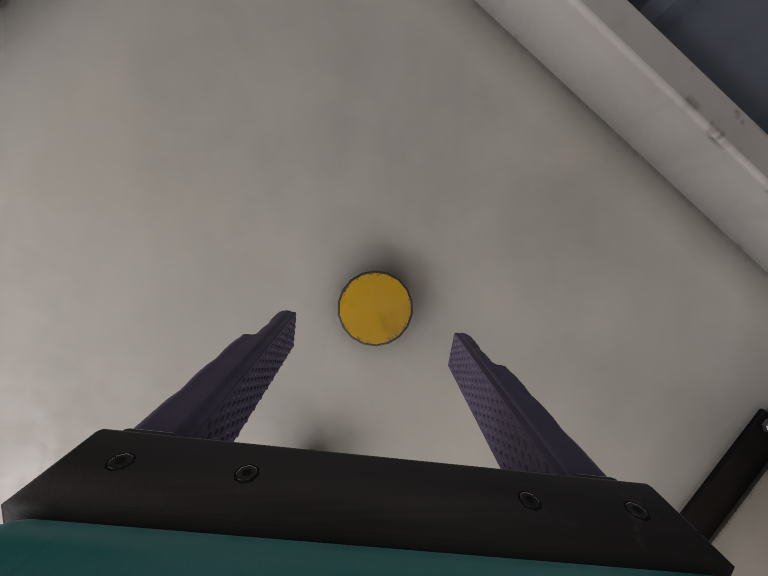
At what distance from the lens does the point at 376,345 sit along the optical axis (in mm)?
264

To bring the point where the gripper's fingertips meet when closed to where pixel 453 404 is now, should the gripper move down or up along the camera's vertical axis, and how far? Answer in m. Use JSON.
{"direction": "down", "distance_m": 0.075}

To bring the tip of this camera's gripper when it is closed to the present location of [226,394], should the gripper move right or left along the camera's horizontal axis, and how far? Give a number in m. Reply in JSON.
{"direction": "left", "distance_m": 0.046}

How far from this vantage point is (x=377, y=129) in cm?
29.0

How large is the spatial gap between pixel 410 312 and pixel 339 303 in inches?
2.36

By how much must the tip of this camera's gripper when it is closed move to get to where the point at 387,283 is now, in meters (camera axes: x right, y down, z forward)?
(0.009, -0.037, 0.059)

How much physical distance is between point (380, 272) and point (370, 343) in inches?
2.36

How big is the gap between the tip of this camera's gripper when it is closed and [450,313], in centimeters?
11.2

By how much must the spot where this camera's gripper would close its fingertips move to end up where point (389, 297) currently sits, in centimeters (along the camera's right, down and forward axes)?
(1.1, -2.6, 5.9)

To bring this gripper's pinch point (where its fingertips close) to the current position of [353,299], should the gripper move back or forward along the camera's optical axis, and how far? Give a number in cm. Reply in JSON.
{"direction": "forward", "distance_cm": 5.7}

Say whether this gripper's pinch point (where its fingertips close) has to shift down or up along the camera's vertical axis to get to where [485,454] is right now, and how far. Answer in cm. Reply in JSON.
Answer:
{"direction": "down", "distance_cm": 12.2}

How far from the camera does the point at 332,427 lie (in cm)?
28.6

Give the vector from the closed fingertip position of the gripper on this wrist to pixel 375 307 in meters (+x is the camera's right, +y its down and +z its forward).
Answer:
(-0.001, -0.017, 0.058)

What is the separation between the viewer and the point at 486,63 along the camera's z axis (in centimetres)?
29.7

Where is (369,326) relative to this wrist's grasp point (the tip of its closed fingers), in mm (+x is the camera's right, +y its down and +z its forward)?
(-6, -1, 58)

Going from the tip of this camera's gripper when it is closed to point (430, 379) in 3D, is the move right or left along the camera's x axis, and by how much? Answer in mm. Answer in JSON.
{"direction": "right", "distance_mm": 49}

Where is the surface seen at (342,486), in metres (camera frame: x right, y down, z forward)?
(-0.008, 0.040, 0.063)

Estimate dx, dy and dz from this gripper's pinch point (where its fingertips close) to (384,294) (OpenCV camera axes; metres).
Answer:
(0.007, -0.028, 0.059)

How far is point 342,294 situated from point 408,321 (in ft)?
0.196

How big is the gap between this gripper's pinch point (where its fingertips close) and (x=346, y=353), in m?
0.090
